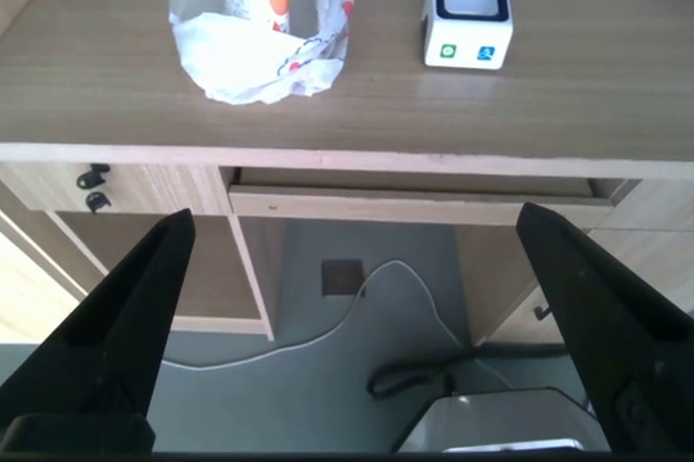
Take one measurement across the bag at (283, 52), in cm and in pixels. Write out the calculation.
Physical size ≈ 19.5 cm
Opposite edges: (177, 52), (346, 52)
Apparent size = 346 - 177 = 169 px
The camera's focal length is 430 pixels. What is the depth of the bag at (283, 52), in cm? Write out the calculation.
Depth = focal length * physical size / apparent size = 430 * 19.5 / 169 = 49.6 cm
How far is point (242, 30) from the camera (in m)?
0.452
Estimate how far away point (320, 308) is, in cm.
114.6
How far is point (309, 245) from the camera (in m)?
1.246
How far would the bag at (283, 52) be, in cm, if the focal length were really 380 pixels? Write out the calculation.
Depth = focal length * physical size / apparent size = 380 * 19.5 / 169 = 43.8 cm
